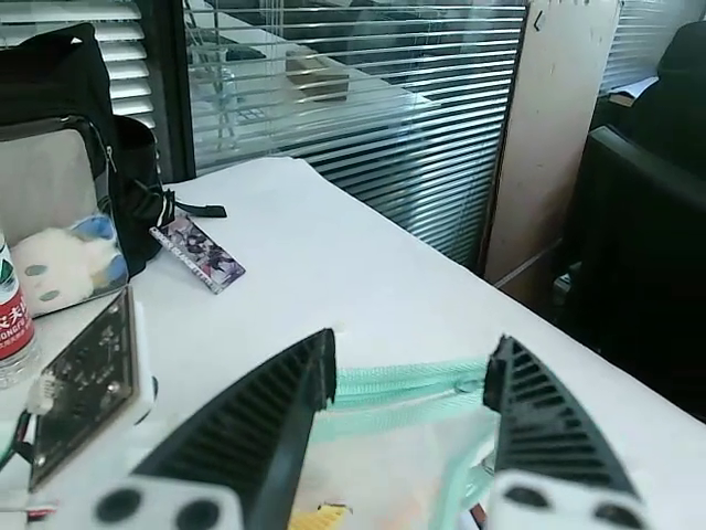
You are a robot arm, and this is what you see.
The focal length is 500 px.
**Question:** Which has the larger depth value, the black bag @ <67, 133> or point <436, 358>?
**Answer:** point <436, 358>

**Question:** Distance, point <436, 358> to the black bag @ <67, 133> in centimetres?
**Answer:** ~37.8 centimetres

**Question:** What distance separates point <397, 42> from the camera in centimetres?
**Answer:** ~93.8 centimetres

**Question:** How far from the camera would you say point <446, 135> is in centimetres?
**Answer:** ~118.8 centimetres

